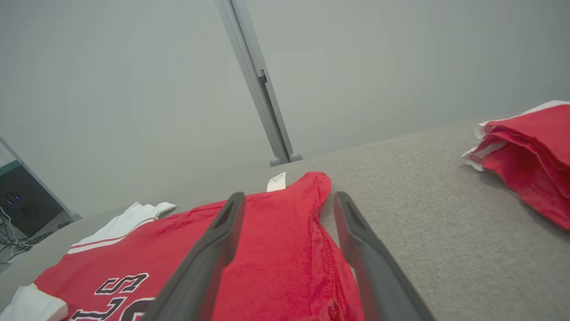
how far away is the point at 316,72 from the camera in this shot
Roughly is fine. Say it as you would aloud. Twenty-three inches
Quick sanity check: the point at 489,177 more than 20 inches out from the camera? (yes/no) No
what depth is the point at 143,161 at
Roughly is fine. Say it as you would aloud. Thirty-one inches
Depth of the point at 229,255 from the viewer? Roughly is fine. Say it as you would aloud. Three inches
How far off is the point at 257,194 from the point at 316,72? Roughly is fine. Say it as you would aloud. Seventeen inches
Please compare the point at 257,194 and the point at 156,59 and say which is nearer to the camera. The point at 257,194
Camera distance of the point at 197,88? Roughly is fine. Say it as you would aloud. Twenty-five inches
